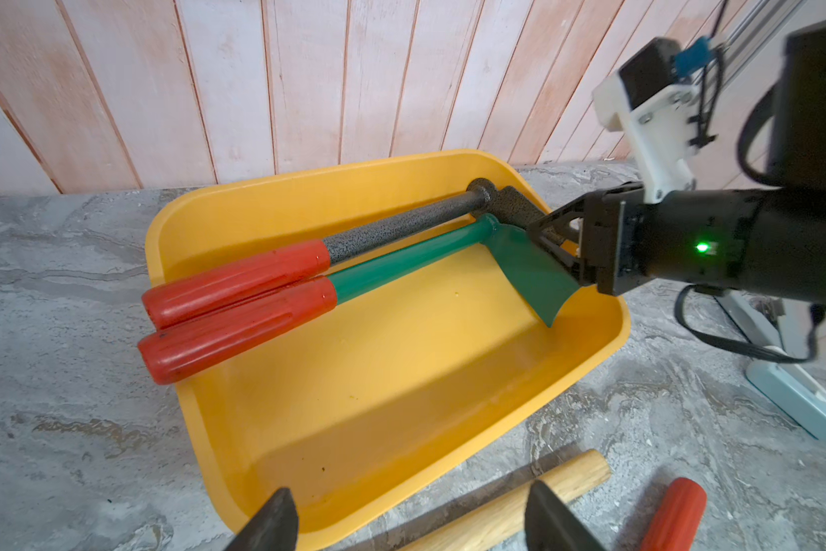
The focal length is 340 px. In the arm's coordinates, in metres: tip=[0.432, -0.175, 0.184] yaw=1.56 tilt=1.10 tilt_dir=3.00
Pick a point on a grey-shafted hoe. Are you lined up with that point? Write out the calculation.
Grey-shafted hoe: at (407, 220)
Spot straight below the gripper: (365, 526)
Error right in the image ≈ 0.022 m
Error up in the image ≈ 0.220 m
Image right, in the arm's axes = (cos(yaw), sin(yaw)) = (cos(1.56), sin(1.56)) = (0.011, 1.000)
Image up, in the arm's axes = (-sin(yaw), cos(yaw)) = (-1.000, 0.011)
Move = error right × image right + error up × image up = 0.022 × (0.011, 1.000) + 0.220 × (-1.000, 0.011) = (-0.220, 0.024) m
Goal = tip + move = (0.432, -0.175) + (-0.220, 0.024) = (0.212, -0.151) m
Length of the move = √((-0.220)² + 0.024²) = 0.221 m
Lined up (within 0.02 m)? 0.221 ≥ 0.02, so no
